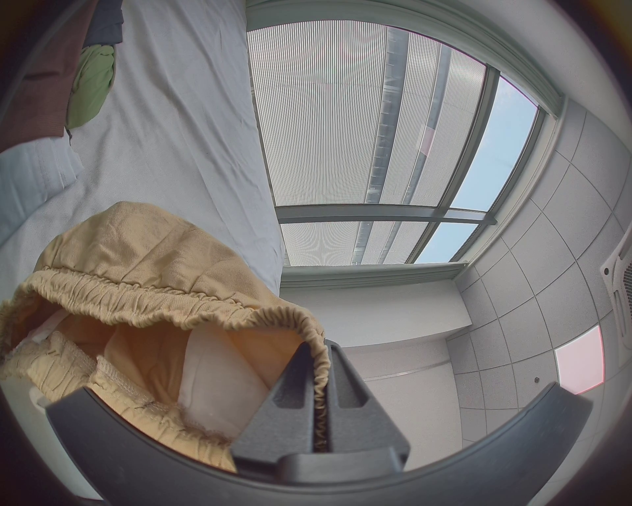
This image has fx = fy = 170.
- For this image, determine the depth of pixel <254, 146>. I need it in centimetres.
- 81.6cm, roughly.
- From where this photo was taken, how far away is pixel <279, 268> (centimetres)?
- About 144.5cm.
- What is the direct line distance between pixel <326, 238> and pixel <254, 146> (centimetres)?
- approx 109.4cm
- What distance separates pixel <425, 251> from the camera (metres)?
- 2.010m or so.
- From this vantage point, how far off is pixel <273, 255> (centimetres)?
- 126.2cm or so.
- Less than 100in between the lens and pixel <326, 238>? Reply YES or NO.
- YES
